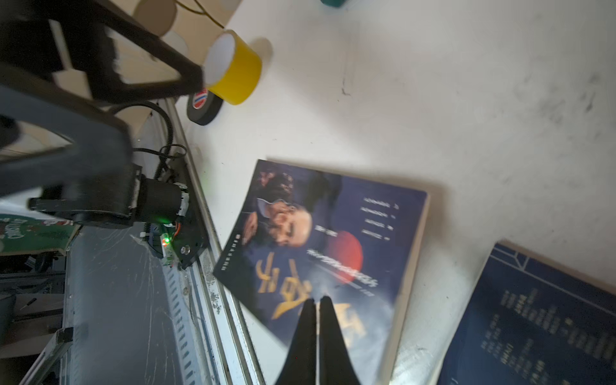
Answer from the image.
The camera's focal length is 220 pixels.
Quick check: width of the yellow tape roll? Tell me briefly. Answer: Around 3.8 in across.
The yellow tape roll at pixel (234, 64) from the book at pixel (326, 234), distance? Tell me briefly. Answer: It's about 10.6 in.
